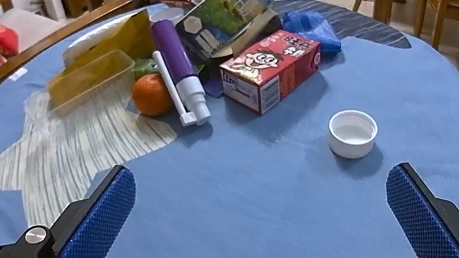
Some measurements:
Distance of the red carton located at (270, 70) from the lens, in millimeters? 259
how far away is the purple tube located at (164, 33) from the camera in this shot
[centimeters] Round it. 28
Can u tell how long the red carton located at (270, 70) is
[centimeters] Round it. 9
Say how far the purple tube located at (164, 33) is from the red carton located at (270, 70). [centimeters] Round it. 11
